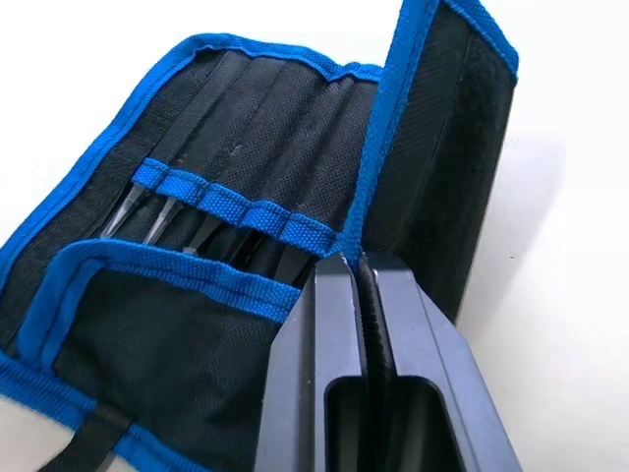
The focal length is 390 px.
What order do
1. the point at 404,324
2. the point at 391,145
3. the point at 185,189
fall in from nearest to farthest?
1. the point at 404,324
2. the point at 391,145
3. the point at 185,189

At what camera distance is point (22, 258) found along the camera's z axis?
0.458ft

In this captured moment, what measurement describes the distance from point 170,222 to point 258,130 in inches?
1.92

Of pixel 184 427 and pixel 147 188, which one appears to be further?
pixel 147 188

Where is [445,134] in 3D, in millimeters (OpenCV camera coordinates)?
(39, -29, 114)

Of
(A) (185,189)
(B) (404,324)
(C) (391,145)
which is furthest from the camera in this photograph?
(A) (185,189)

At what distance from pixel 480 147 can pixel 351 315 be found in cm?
8.1

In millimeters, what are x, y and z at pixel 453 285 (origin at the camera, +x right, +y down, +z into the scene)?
(43, 16, 118)

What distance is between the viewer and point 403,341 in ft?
0.21

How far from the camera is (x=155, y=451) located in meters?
0.11

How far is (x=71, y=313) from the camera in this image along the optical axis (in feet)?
0.42

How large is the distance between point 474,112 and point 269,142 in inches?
2.86

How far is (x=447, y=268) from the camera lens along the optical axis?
11.6 centimetres

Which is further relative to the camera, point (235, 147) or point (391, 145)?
point (235, 147)

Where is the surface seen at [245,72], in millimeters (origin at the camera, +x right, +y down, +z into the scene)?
(-31, -71, 170)

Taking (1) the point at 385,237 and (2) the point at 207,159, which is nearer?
(1) the point at 385,237

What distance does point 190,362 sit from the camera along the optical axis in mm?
111

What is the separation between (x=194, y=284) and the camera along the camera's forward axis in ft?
0.40

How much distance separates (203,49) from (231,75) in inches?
0.94

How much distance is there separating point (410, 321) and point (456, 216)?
6.1cm

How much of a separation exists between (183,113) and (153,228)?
0.178ft

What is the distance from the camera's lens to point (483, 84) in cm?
11.8

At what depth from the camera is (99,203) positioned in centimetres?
14.8
